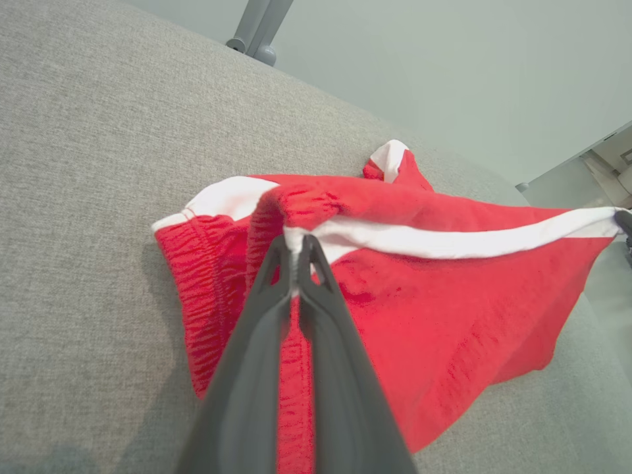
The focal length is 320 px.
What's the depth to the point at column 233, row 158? around 20.8 cm
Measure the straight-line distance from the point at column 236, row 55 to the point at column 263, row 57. around 34.9 cm
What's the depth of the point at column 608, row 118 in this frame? around 88.4 cm
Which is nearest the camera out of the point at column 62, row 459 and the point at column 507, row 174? the point at column 62, row 459
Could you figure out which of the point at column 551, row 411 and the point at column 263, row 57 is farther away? the point at column 263, row 57
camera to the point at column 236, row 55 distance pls around 30.0 cm
